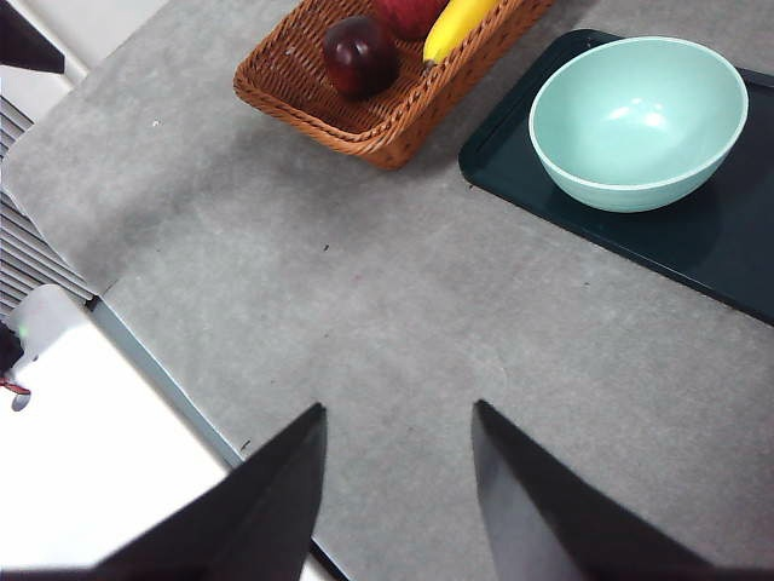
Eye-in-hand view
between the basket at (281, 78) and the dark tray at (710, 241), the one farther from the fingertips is the basket.
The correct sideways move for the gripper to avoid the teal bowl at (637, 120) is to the left.
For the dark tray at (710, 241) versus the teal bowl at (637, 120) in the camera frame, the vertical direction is down.
